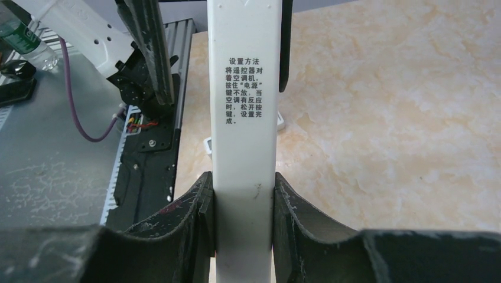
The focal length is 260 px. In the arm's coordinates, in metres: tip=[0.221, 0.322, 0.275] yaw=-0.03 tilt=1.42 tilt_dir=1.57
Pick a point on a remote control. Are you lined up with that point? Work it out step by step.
Remote control: pixel (245, 118)
Where the gripper would land if it went straight down: (243, 178)
Offset right in the image: about 0.010 m
Offset up in the image: about 0.004 m
Image right, in the arm's axes = (cos(yaw), sin(yaw)) = (cos(-0.03), sin(-0.03)) = (1.000, -0.030)
Image up, in the arm's axes = (-sin(yaw), cos(yaw)) = (0.030, 1.000)
Move = offset right * image right + offset up * image up = 0.010 * (1.000, -0.030) + 0.004 * (0.030, 1.000) = (0.010, 0.004) m
Target = tip + move = (0.221, 0.322) + (0.010, 0.004) = (0.231, 0.326) m
Length of the move = sqrt(0.010^2 + 0.004^2) = 0.011 m
Lined up (within 0.02 m)? 0.011 < 0.02, so yes
